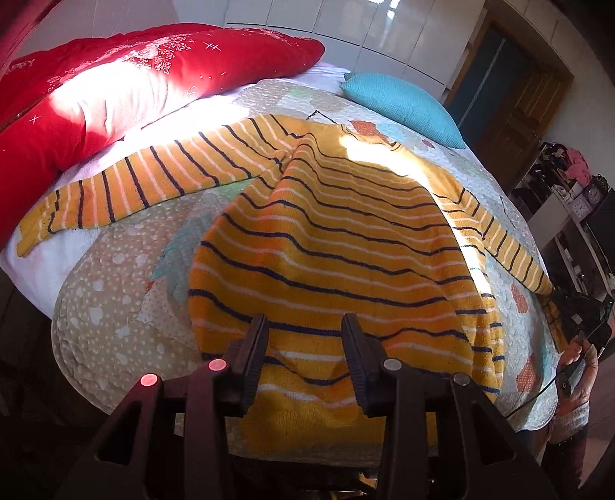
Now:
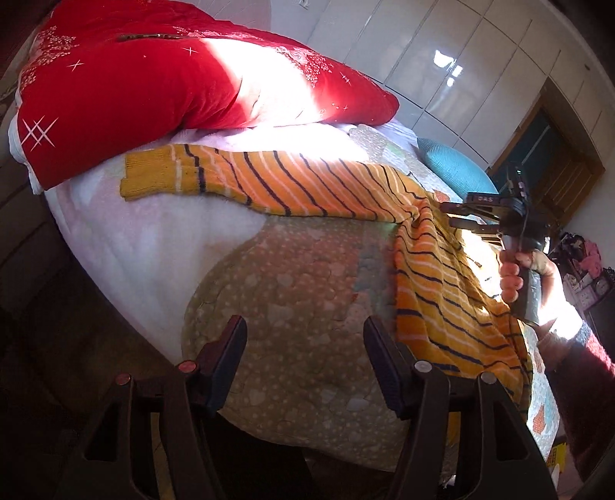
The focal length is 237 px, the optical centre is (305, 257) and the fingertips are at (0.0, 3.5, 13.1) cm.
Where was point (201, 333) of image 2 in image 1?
[62, 338]
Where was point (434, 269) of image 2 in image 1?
[279, 221]
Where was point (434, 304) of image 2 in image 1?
[259, 269]
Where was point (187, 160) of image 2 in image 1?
[50, 208]
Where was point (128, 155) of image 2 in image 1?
[23, 220]
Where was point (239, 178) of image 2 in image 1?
[86, 204]
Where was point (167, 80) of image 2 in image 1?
[24, 154]
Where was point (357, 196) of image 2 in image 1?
[203, 166]
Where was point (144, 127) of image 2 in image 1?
[25, 195]
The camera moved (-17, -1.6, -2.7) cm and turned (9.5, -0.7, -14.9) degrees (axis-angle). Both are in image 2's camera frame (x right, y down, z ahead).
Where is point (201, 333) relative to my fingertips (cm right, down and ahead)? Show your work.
In image 1: (62, 338)
Lens distortion: too large to triangulate
Depth by eye ≈ 13.8 cm
Right of the camera ≈ -6.8 cm
Down from the camera ≈ 5.0 cm
Offset = (right, down, depth) - fingertips = (-6.8, 5.0, 13.8) - (0.0, 3.5, 13.1) = (-6.8, 1.5, 0.7) cm
Is that point where the fingertips would close? no
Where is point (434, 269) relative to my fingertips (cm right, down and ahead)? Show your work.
In image 1: (279, 221)
Lens distortion: too large to triangulate
Depth by eye ≈ 25.0 cm
Right of the camera ≈ 15.3 cm
Down from the camera ≈ 1.4 cm
Offset = (right, down, depth) - fingertips = (15.3, 1.4, 25.0) - (0.0, 3.5, 13.1) = (15.3, -2.1, 11.9) cm
Is that point where the fingertips would close? no
